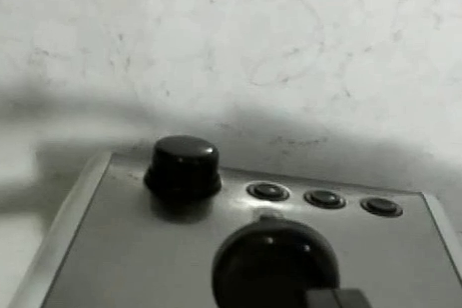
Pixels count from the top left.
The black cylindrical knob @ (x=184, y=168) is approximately 3 centimetres in width.
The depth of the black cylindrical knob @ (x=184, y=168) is 27 centimetres.
